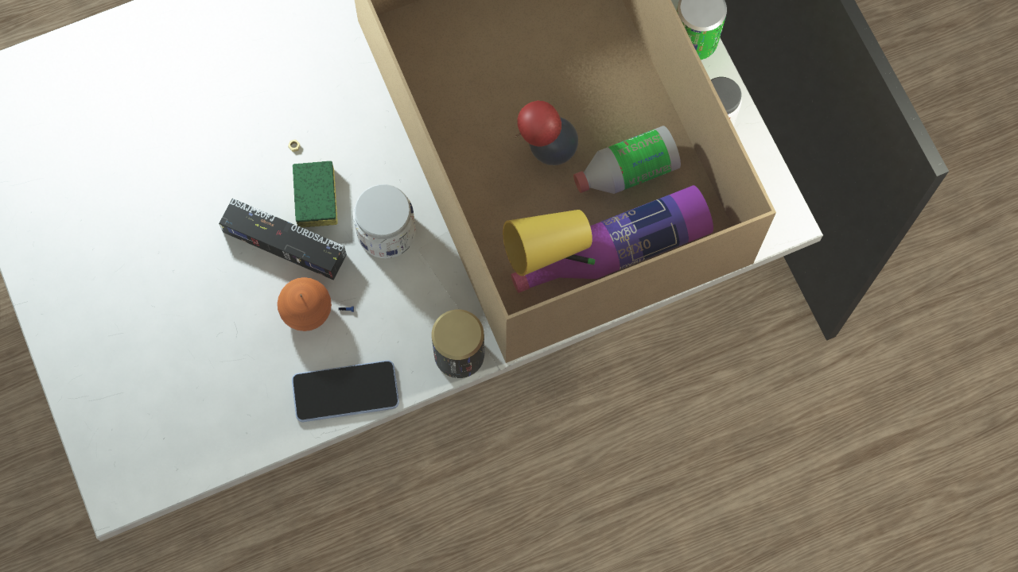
Prompt: From the camera, how far is the can at (458,343) (feet)?
Response: 7.7 ft.

Prompt: Distance, the box at (282,238) to point (591,102) (feet)?
Response: 1.7 ft.

Prompt: Depth of the cup at (545,239) from the viewer (feet)?
Response: 7.7 ft.

Prompt: Work out how far the can at (458,343) is from the phone at (345,391). Report lengths in feet.
Response: 0.7 ft.

Prompt: Can you tell how far the box at (282,238) is from the camera (feet)?
Response: 8.1 ft.

